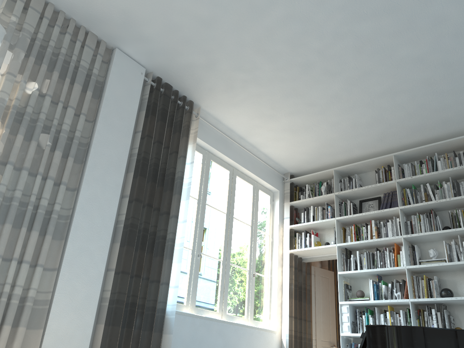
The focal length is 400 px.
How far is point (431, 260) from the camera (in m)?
4.655
